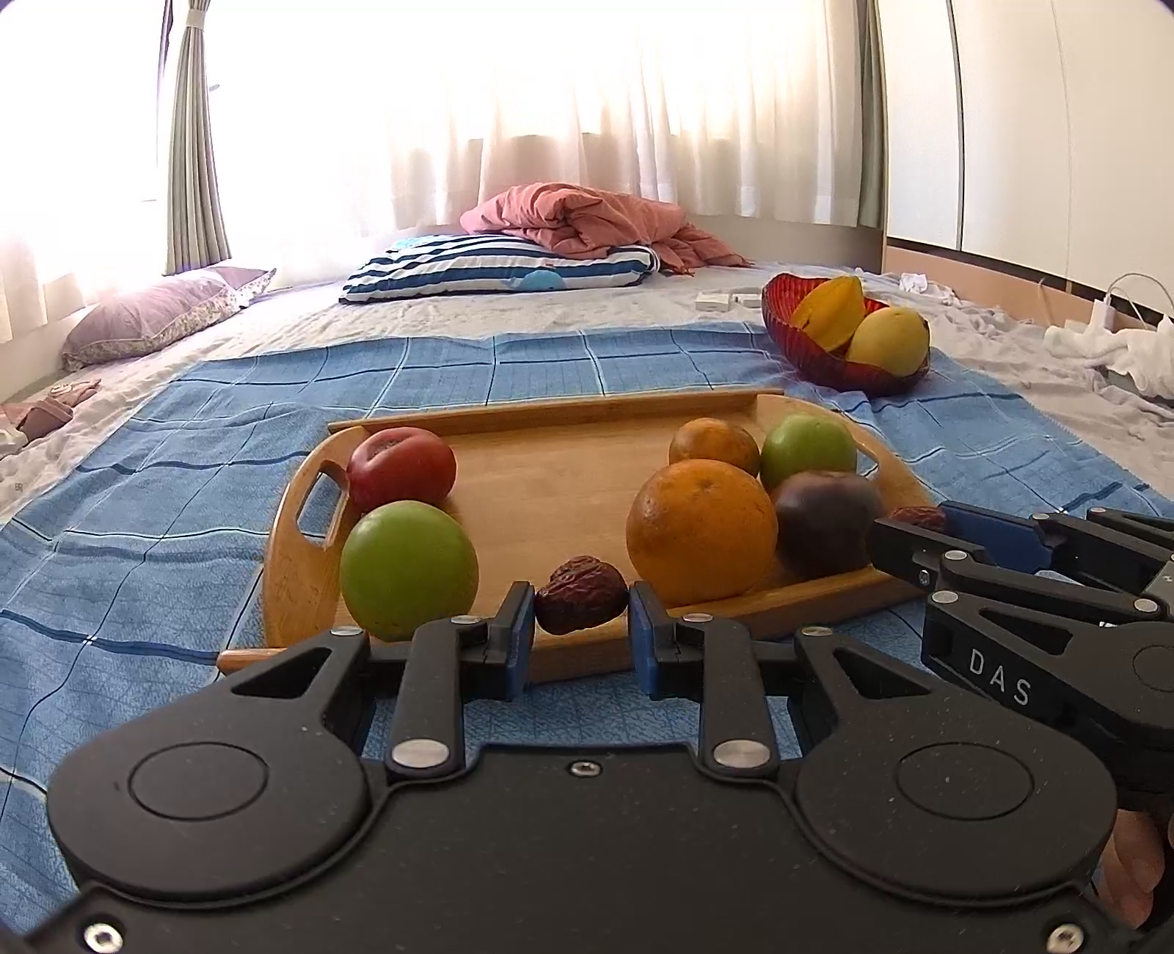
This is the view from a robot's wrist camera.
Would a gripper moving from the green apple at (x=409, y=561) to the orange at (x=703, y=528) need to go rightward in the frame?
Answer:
yes
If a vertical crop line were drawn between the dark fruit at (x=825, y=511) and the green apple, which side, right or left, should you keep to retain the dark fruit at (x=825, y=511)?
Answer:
right
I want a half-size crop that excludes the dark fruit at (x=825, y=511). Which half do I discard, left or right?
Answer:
right
